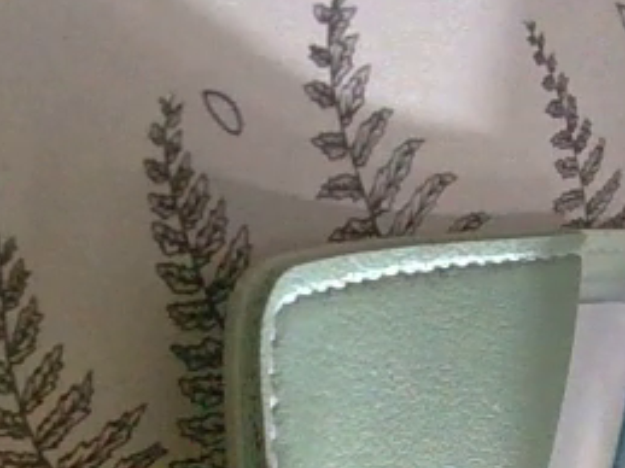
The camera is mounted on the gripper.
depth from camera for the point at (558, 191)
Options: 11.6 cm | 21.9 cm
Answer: 11.6 cm
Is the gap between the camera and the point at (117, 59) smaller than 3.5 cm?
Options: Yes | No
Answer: No
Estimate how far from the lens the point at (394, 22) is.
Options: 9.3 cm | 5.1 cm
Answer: 9.3 cm
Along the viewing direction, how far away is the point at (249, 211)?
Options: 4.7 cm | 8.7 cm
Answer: 8.7 cm
